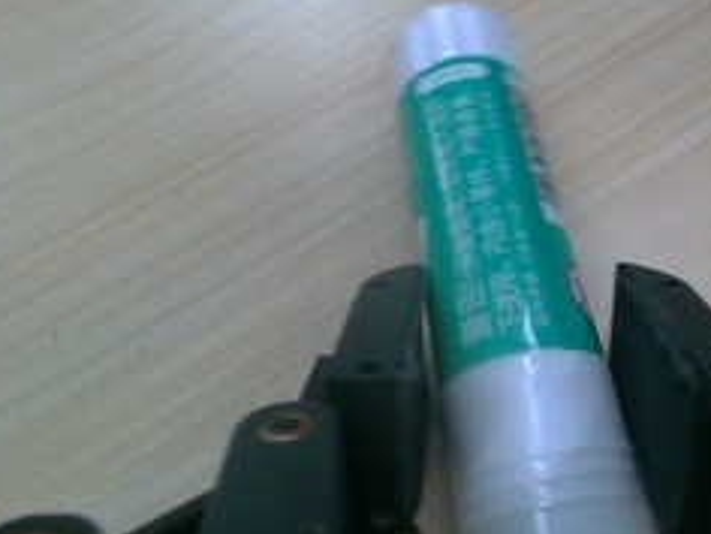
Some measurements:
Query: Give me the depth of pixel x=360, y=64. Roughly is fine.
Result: 16 cm
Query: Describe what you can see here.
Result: A slightly blurry close-up shows a cylindrical tube with a green label and pale ends, between two black gripper fingers, with a light wood-grain surface behind it.
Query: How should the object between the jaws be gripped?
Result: Close the jaws gently and evenly on both sides of the tube so it doesn't roll or get crushed.
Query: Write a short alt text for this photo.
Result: A green and white tube with printed text sits between black gripper fingers over a wood-grain surface.
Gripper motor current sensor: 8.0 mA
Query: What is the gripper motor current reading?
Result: 8.0 mA
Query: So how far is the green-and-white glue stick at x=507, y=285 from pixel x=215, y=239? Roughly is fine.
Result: 7 cm
